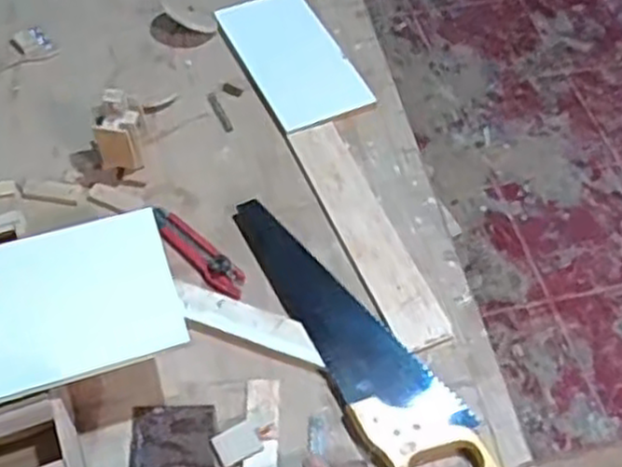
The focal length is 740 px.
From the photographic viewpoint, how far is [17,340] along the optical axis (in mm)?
718

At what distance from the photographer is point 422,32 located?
6.637 feet

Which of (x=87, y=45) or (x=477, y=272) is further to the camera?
(x=477, y=272)

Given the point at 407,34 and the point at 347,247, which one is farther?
the point at 407,34

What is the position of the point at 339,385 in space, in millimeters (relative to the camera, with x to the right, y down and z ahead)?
(29, 153, 746)

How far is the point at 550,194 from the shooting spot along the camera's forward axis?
5.513ft

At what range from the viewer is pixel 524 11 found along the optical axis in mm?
2083

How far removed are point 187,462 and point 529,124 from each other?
1388mm

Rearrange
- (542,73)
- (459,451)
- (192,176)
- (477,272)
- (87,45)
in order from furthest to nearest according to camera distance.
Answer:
1. (542,73)
2. (477,272)
3. (87,45)
4. (192,176)
5. (459,451)

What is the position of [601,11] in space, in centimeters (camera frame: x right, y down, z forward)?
(81.6, -62.5, 210.7)

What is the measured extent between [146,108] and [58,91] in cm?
12.1

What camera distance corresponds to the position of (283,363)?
761 mm

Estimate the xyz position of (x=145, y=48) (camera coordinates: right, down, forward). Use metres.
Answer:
(-0.230, -0.258, 1.034)

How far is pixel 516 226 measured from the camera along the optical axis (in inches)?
63.99

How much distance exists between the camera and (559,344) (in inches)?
57.28

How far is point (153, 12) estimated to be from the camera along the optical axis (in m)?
1.070

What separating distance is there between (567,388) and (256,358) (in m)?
0.846

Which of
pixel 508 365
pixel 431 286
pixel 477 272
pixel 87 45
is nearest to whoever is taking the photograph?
pixel 431 286

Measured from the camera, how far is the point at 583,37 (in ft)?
6.723

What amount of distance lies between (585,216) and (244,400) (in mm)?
1143

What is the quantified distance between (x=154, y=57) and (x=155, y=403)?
50.8cm

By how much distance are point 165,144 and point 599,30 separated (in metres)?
1.553

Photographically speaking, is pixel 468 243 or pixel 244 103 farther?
pixel 468 243
